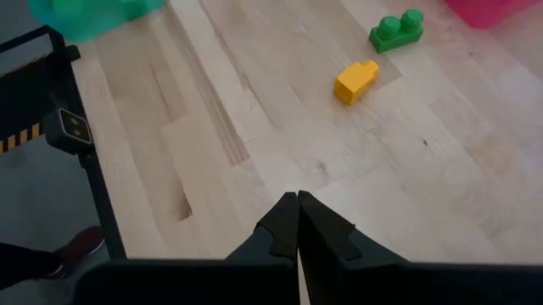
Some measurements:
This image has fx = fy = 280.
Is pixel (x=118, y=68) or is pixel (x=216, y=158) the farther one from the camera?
Pixel (x=118, y=68).

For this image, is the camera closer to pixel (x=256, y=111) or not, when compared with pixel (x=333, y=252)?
Nope.

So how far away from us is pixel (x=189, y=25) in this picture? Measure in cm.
43.6cm.

